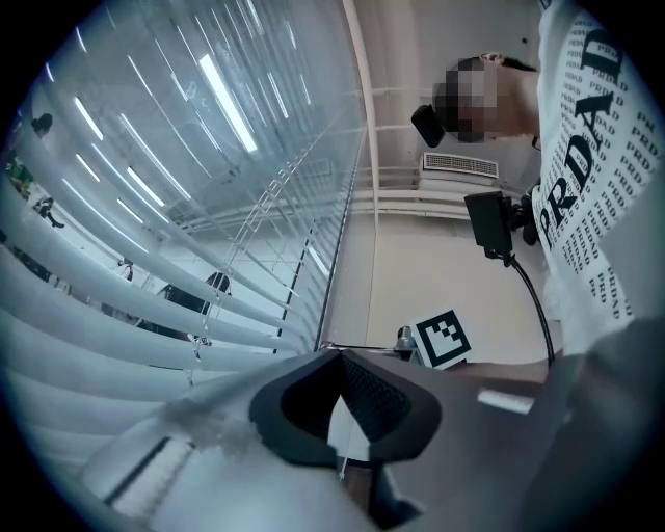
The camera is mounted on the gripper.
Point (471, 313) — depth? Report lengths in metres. Roughly 1.19 metres from the viewpoint.
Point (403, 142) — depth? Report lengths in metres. Roughly 1.32 metres from the viewpoint.
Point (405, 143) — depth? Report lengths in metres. Roughly 1.32 metres from the viewpoint.
